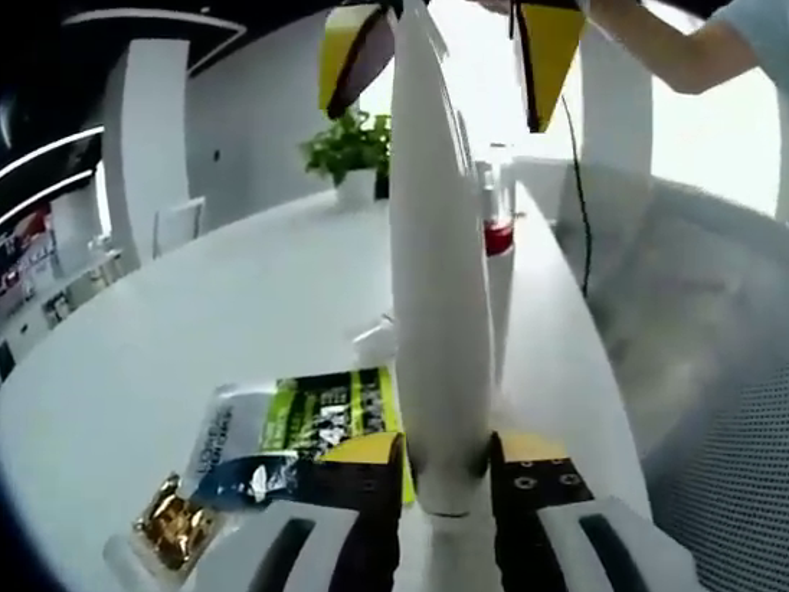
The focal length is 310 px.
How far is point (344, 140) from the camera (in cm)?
86.0
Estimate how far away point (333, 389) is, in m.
0.21
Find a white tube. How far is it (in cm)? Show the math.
Pixel: (435, 294)
Edge pixels: (392, 256), (484, 251)
Apparent span = √((484 - 392)² + (256 - 251)²) = 92 px
True span ≈ 2.2 cm
Distance = focal length × true span / apparent span = 310 × 2.2 / 92 = 7.4 cm
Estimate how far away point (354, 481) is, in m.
0.07
